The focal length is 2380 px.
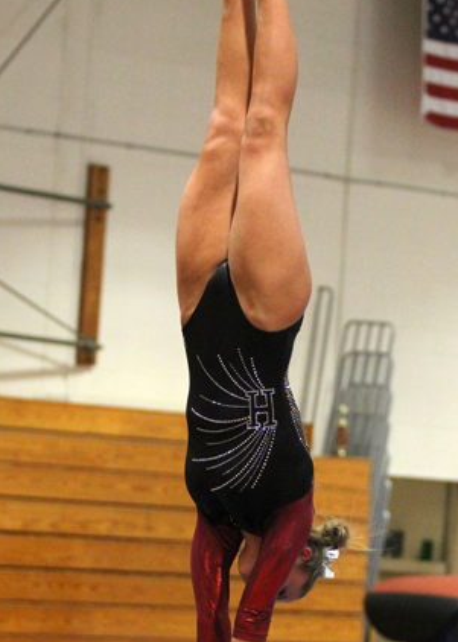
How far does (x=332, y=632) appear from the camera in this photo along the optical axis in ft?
56.8

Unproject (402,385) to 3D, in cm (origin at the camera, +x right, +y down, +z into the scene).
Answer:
(143, 53, 1961)

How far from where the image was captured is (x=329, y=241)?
19.1 metres

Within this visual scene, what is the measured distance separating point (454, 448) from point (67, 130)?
15.6ft

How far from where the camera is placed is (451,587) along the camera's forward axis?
41.5 ft

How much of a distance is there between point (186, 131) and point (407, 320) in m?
2.76

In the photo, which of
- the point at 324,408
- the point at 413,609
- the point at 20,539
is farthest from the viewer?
the point at 324,408

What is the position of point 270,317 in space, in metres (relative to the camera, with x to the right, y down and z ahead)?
(0.10, -0.01, 5.98)

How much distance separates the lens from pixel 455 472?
20.0 metres

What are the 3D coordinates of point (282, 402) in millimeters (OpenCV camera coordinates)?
(138, 210, 6134)

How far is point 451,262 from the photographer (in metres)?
20.1

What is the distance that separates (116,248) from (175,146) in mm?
1015

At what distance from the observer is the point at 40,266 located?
56.1 feet

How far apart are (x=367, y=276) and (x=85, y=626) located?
4.71 metres

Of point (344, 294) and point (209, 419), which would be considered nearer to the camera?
point (209, 419)

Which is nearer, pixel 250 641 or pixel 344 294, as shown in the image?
pixel 250 641

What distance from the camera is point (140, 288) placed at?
17754 mm

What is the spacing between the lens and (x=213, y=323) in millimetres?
6095

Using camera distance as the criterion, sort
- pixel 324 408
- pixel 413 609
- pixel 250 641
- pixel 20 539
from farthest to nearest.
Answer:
1. pixel 324 408
2. pixel 20 539
3. pixel 413 609
4. pixel 250 641

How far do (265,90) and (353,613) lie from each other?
11545 mm

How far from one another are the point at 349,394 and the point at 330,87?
2522mm

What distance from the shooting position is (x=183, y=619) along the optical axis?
649 inches

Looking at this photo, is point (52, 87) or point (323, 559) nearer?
point (323, 559)
